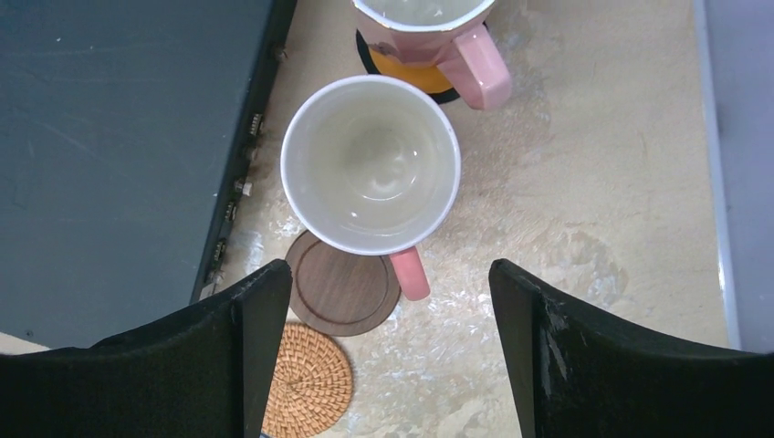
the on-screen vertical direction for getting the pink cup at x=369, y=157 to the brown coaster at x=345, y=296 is down
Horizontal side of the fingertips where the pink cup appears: left
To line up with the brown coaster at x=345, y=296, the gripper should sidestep left.
